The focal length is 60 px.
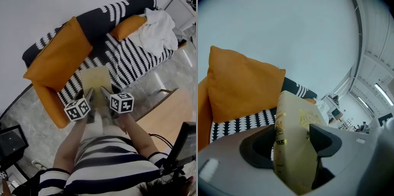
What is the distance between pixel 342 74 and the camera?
1320mm

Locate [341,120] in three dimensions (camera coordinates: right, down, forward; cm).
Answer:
(384.1, 184.3, 402.7)

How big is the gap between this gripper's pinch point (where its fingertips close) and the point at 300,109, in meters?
0.029

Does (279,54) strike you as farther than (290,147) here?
Yes

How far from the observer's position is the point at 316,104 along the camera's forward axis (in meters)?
0.862

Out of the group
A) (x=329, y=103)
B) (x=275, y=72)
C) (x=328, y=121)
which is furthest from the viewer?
(x=329, y=103)

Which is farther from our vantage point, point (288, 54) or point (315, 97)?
point (315, 97)

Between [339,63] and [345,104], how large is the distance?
4.637 meters

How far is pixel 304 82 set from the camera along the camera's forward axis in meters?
0.832

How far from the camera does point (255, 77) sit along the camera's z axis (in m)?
0.254

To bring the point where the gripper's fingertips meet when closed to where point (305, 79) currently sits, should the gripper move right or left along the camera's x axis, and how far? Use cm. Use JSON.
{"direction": "right", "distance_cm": 13.4}

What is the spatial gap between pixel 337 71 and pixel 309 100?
3.269 ft

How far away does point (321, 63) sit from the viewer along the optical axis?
727mm

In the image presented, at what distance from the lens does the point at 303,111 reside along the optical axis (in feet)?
0.390

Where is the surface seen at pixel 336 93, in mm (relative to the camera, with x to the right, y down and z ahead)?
(2205, -249, 2792)

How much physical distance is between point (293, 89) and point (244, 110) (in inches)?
21.50

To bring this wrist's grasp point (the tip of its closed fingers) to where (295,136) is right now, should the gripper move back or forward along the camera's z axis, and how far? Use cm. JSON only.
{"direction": "back", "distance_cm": 3.1}

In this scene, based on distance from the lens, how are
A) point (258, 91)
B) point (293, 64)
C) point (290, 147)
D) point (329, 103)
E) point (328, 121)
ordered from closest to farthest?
point (290, 147) → point (258, 91) → point (293, 64) → point (328, 121) → point (329, 103)

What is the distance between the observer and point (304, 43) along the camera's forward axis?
0.446 metres

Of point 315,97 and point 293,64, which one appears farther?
point 315,97

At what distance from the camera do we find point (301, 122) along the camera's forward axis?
10.3cm

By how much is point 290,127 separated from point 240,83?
292 mm

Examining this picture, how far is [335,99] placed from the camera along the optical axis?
1.692m

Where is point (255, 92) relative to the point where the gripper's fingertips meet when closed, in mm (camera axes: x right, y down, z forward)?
(-224, -84, 170)

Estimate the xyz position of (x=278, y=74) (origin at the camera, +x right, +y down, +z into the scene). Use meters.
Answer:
(-0.128, -0.174, 0.388)

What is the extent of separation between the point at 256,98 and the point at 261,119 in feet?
0.528

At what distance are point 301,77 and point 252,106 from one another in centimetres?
64.8
